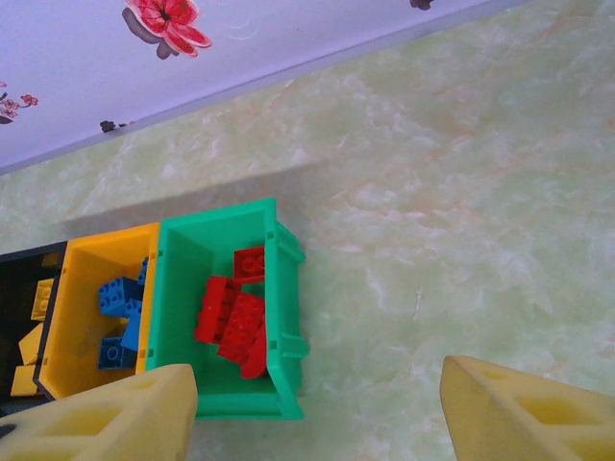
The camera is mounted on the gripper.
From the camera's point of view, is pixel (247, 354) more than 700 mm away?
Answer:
No
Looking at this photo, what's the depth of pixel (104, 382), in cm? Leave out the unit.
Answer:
39.8
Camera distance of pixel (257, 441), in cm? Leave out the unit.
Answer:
33.8
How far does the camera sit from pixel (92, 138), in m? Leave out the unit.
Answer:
0.591
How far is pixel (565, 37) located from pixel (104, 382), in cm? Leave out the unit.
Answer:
59.3
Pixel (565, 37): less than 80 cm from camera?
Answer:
Yes
